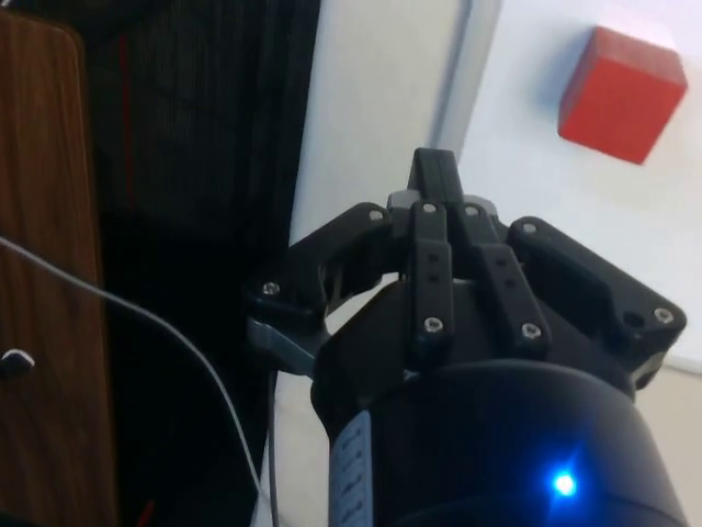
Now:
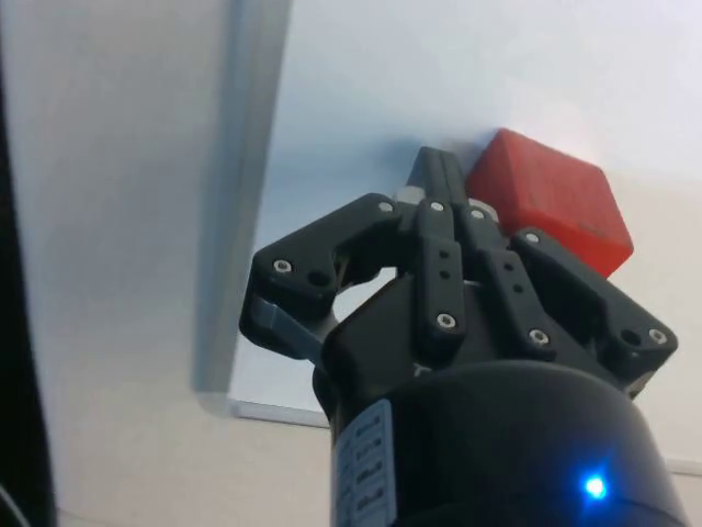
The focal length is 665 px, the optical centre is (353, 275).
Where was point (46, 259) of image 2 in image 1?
[323, 144]
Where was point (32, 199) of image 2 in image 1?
[325, 93]
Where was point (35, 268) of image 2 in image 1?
[314, 152]
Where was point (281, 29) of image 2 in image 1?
out of view
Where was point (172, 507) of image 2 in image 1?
hidden
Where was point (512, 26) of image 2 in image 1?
out of view
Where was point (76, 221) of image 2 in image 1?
[350, 112]
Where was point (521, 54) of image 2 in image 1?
out of view
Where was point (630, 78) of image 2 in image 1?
out of view
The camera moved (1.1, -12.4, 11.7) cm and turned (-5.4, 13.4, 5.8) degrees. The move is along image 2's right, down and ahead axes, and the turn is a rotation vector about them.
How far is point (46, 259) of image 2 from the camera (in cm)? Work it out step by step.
In image 1: (323, 144)
Lens distortion: small
Corrected for the turn = (323, 144) rotated by (5.4, -13.4, -5.8) degrees = (142, 82)
Disparity in y = 82 - 259 = -177 px
Pixels from centre = 82 - 275 = -193 px
Depth = (focal length × move down - pixels from centre × move ahead) / disparity = (665 × (-12.4) - (-193) × 11.7) / (-177) = (-8246 - (-2258.1)) / (-177) = -5987.9 / (-177) = 33.8 cm
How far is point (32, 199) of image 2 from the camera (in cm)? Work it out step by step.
In image 1: (325, 93)
Lens distortion: small
Corrected for the turn = (325, 93) rotated by (5.4, -13.4, -5.8) degrees = (138, 26)
Disparity in y = 26 - 199 = -173 px
Pixels from centre = 26 - 275 = -249 px
Depth = (focal length × move down - pixels from centre × move ahead) / disparity = (665 × (-12.4) - (-249) × 11.7) / (-173) = (-8246 - (-2913.3)) / (-173) = -5332.7 / (-173) = 30.8 cm
